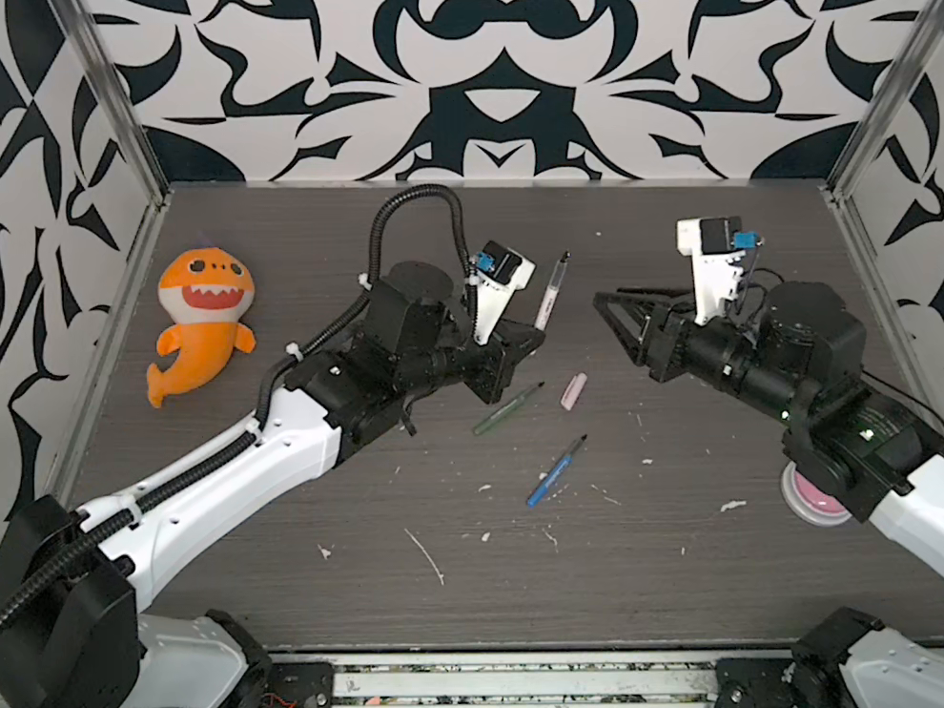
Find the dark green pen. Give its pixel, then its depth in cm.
(491, 420), 95.8 cm
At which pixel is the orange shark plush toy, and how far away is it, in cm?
(205, 294), 98.5 cm
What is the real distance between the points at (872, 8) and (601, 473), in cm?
77.7
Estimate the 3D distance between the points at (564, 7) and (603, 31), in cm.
7.4
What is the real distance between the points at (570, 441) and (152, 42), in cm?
83.7
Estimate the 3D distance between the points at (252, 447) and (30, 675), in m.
0.17
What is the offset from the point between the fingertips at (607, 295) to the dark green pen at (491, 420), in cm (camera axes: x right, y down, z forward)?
-10.5, 17.7, 25.4
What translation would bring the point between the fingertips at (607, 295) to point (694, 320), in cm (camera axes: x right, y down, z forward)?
5.8, 1.8, -8.4
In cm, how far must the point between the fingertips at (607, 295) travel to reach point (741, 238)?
14.4
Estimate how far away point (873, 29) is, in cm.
106.4
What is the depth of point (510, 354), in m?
0.67
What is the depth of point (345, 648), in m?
0.79
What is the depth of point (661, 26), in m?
1.07
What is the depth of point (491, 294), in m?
0.69
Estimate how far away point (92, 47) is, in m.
1.05
